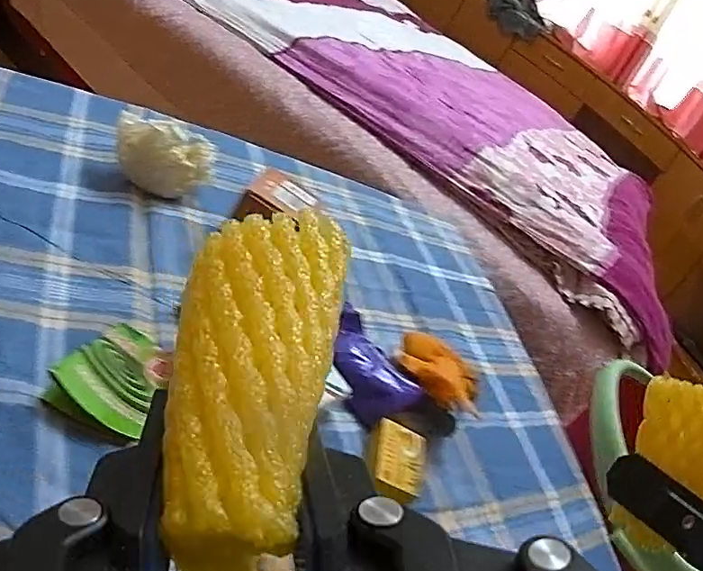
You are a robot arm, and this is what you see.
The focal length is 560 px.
[request] Need depth of the surface at (219, 196) from the camera. Give it in metres. Answer in JSON.
[reply] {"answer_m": 0.385}
[request] Is the surface at (401, 433) nearer than 0.56 meters to the camera or not? Answer in JSON.
[reply] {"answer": true}
[request] how far apart the surface at (236, 285) and the surface at (219, 196)
Give it in metres. Answer in JSON.
[reply] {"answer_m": 0.295}
[request] Which one is less deep in the scene, the surface at (464, 74) or the surface at (514, 522)? Answer in JSON.
[reply] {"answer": "surface at (514, 522)"}
[request] What's the camera's distance to the surface at (3, 231), in metres? Answer in JSON.
[reply] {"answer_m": 0.251}
[request] Order the surface at (236, 285) and the surface at (606, 550) by distance to the camera: which is closest? Answer in JSON.
[reply] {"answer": "surface at (236, 285)"}
[request] How far do you reckon the surface at (401, 433) is from the surface at (464, 74), in metres? Answer in JSON.
[reply] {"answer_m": 1.678}
